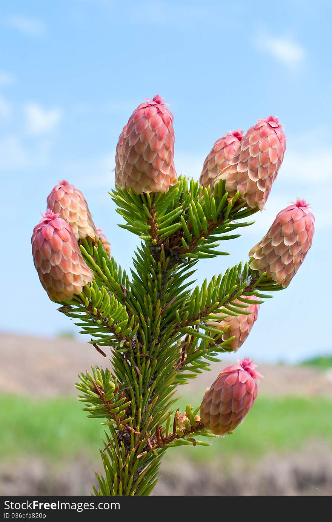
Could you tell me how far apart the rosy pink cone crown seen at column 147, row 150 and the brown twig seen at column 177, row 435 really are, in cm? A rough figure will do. Approximately 15 cm
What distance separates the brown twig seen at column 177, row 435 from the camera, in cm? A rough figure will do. Approximately 38 cm
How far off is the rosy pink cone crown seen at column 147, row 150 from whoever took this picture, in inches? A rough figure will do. Approximately 13 in
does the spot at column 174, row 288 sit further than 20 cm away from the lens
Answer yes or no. Yes
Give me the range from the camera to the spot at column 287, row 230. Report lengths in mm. Approximately 355 mm
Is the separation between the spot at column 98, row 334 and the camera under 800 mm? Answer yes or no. Yes
